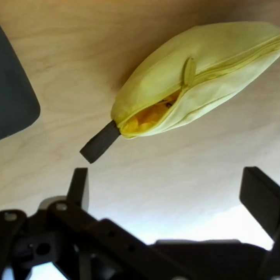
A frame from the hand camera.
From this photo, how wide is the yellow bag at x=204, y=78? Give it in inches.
3 inches
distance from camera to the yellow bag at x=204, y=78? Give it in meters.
0.26 meters
